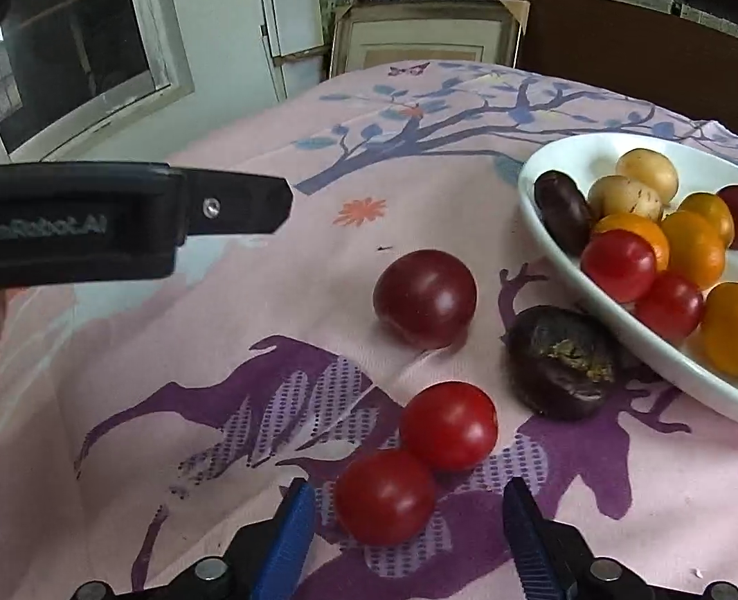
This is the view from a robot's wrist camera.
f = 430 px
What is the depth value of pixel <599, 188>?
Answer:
18.6 centimeters
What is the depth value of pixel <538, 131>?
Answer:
34.3 centimeters
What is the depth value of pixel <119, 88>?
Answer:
99.3 centimeters
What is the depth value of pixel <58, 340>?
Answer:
21.6 centimeters
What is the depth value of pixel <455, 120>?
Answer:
36.5 centimeters
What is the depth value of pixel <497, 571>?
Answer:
10.3 centimeters
